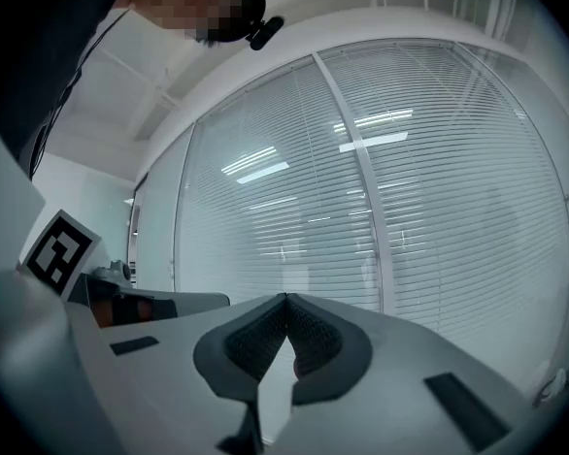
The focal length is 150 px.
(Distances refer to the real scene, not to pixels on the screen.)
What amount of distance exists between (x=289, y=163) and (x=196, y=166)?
2.186 feet

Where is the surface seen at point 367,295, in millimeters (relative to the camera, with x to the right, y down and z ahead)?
(232, 193, 360)

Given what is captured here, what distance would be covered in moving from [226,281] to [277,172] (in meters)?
0.492

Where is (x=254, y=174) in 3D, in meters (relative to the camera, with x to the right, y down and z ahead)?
(-0.125, -0.225, 0.588)

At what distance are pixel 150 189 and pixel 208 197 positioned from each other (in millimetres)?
1115

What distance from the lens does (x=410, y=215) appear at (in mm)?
332

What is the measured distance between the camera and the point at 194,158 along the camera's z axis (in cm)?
84.3

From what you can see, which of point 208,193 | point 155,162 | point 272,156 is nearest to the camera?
point 272,156

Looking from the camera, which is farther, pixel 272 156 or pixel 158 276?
pixel 158 276

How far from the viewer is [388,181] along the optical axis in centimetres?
36.8

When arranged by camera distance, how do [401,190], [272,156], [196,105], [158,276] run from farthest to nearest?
[196,105], [158,276], [272,156], [401,190]

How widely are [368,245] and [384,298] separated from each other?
154 millimetres

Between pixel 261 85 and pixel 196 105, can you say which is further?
pixel 196 105

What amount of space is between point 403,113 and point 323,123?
30.8 centimetres

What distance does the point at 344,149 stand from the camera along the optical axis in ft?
1.446

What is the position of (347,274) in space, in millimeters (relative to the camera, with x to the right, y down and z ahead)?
(179, 135, 394)

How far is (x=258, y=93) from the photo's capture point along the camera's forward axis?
27.52 inches

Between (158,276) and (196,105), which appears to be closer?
(158,276)

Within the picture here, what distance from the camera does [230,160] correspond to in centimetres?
67.2

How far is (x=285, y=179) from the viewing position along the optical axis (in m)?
0.521

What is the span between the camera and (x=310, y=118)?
1.691ft

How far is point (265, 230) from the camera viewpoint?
0.528 meters

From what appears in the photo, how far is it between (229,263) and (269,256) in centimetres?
19.3
